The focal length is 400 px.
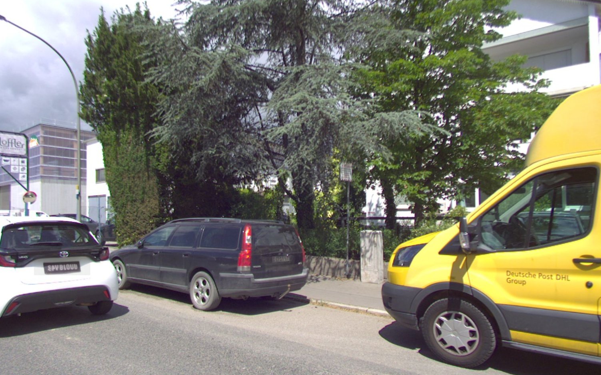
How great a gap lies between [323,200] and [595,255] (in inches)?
260

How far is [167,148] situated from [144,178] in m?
1.79

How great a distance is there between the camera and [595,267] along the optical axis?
359cm

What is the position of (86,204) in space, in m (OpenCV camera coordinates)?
(-28.66, 2.21, 50.68)

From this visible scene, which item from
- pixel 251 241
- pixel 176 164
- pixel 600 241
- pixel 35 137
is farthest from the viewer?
pixel 35 137

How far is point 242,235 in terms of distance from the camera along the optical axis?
19.7 ft

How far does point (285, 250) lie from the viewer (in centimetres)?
641

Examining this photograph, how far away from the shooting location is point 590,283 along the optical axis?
3597 millimetres

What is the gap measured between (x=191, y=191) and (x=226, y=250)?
28.9ft

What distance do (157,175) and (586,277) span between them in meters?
11.9

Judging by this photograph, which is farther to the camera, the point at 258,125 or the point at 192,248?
the point at 258,125

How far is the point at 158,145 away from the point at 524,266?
1113cm

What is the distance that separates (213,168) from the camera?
11.9m

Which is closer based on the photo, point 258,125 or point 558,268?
point 558,268

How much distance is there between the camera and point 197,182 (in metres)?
14.5

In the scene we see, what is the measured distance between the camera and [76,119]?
17298 mm

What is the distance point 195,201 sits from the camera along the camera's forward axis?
1452 cm

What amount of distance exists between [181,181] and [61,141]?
49103 mm

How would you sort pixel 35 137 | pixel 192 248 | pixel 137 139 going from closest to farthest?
pixel 192 248 → pixel 137 139 → pixel 35 137

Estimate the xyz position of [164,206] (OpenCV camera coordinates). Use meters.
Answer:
(-4.76, 0.63, 13.47)

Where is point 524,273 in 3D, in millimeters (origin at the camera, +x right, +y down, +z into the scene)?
(2034, 777, 3848)

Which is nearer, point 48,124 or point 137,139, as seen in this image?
point 137,139

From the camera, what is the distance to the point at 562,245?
146 inches
